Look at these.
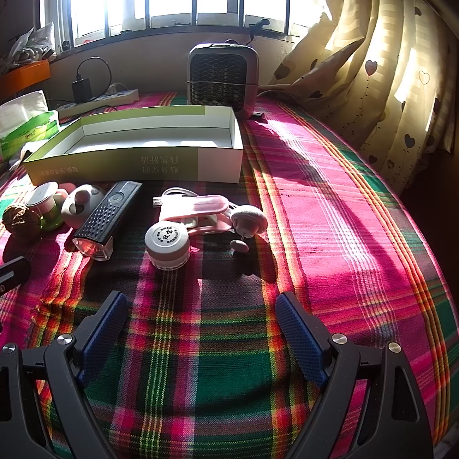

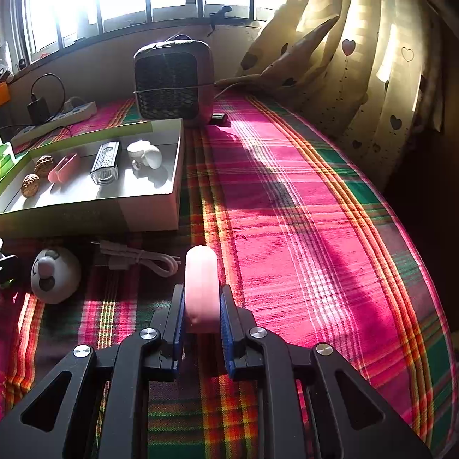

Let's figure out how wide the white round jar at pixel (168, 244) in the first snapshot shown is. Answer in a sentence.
I'd estimate 26 millimeters.
